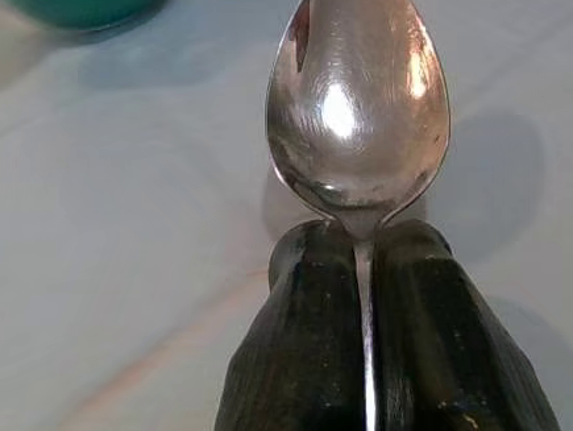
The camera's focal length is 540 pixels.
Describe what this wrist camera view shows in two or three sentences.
A shiny metal spoon is held by its handle between two dark gripper fingers, with its bowl facing the camera. Behind it is a pale, whitish surface with soft shadows and a faint orange-brown streak. Part of a rounded green object is visible at the edge of the view.

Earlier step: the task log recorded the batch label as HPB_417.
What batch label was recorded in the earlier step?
HPB_417

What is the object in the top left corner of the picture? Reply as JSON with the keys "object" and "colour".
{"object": "rounded item, only partly visible", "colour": "teal green"}

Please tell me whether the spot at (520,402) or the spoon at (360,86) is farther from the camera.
the spoon at (360,86)

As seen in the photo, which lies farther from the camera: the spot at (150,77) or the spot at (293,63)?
the spot at (150,77)

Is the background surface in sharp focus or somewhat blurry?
Somewhat blurry

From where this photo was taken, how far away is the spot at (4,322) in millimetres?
120 millimeters

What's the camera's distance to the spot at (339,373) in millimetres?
61 millimeters

